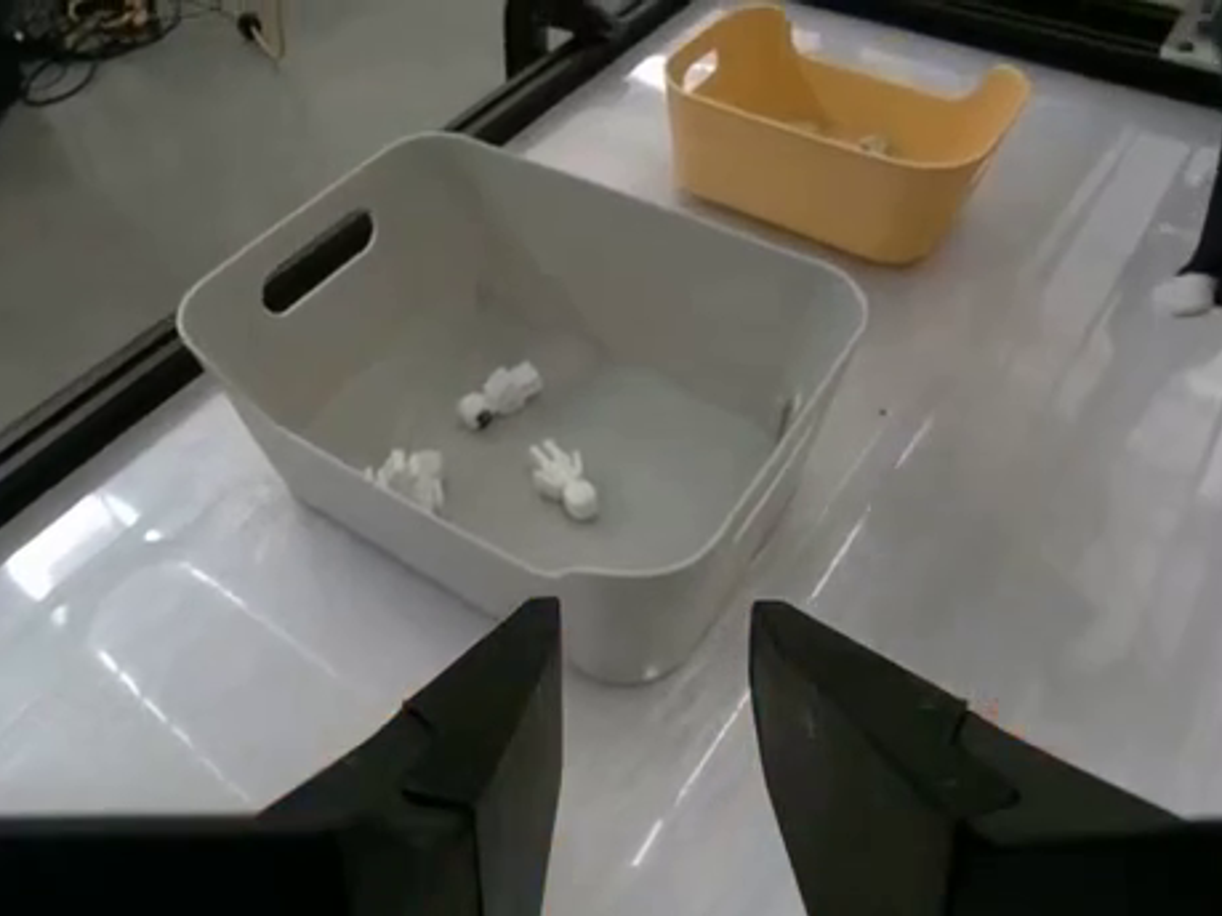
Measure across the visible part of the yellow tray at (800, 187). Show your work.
True size ≈ 14.0 cm
Edges: (668, 95), (981, 173)
Apparent size = √((981 - 668)² + (173 - 95)²) = 323 px
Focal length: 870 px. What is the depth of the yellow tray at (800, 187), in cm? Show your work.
Depth = focal length · true size / apparent size = 870 · 14.0 / 323 = 37.7 cm
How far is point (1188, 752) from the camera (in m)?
0.258
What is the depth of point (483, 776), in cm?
6.3
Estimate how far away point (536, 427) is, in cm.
34.3
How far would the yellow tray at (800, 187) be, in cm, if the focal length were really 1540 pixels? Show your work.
Depth = focal length · true size / apparent size = 1540 · 14.0 / 323 = 66.7 cm
